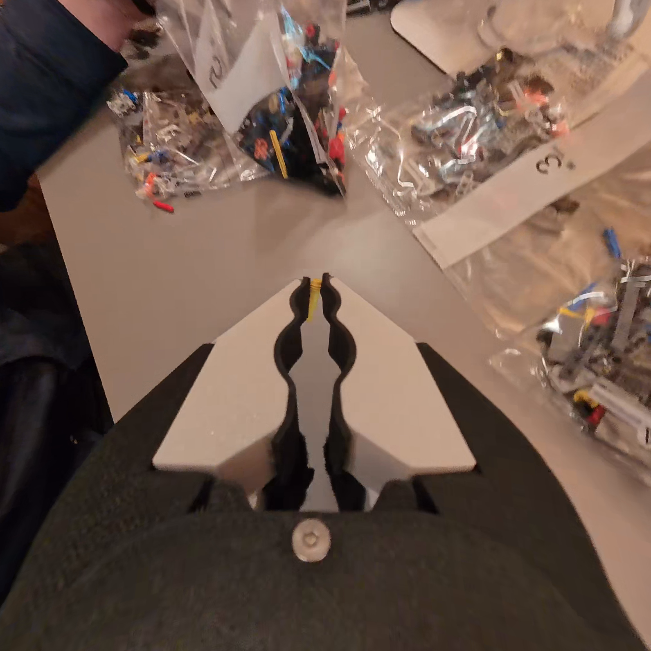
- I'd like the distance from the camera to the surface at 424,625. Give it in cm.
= 4.4
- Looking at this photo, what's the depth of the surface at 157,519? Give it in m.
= 0.056
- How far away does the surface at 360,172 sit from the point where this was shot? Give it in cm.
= 28.8
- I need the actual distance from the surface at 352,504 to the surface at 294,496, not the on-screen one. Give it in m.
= 0.039
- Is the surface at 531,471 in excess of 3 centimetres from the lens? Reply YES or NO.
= YES
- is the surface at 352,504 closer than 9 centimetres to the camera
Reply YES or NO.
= NO
